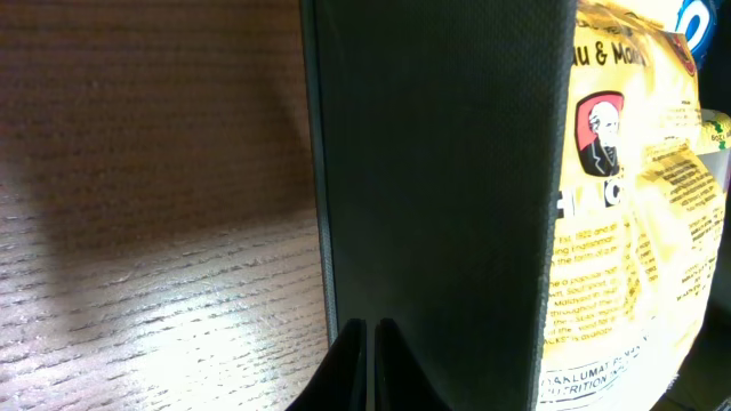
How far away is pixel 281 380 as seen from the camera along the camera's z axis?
132 millimetres

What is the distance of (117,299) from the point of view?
9.9 centimetres

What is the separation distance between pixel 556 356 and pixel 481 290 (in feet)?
0.09

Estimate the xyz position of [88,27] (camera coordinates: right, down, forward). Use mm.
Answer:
(-64, -41, 84)

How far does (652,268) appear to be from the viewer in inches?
3.59

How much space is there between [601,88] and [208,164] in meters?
0.10

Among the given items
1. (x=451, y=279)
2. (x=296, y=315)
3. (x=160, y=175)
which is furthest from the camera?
(x=296, y=315)

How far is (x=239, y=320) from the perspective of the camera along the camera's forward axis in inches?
4.67

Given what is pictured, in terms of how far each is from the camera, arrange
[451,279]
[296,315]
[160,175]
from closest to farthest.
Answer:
[451,279], [160,175], [296,315]

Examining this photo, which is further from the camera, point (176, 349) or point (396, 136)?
point (176, 349)

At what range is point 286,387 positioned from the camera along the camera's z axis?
13.3 cm

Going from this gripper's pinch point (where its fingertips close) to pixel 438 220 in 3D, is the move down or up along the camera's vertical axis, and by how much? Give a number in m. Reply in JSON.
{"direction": "up", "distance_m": 0.031}

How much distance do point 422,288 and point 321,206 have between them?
4.9 centimetres

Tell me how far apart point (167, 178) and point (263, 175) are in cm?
2.6

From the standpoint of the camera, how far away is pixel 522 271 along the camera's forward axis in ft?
0.20

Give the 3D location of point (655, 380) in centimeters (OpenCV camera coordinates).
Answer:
(8.2, 5.0, 10.5)

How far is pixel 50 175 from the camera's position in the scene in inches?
3.39

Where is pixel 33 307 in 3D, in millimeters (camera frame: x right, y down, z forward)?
(-82, 25, 90)

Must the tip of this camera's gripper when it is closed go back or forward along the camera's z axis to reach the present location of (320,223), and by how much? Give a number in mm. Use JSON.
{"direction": "forward", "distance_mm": 29}

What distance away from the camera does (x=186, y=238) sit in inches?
4.13

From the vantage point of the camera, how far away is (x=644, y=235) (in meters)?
0.09

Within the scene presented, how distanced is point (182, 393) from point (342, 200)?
78 mm

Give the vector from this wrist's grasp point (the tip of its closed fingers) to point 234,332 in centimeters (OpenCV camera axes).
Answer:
(-4.2, 0.7, 2.4)

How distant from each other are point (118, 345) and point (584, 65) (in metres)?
0.13

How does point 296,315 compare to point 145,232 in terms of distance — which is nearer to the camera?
point 145,232

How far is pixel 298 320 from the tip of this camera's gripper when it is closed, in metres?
0.04
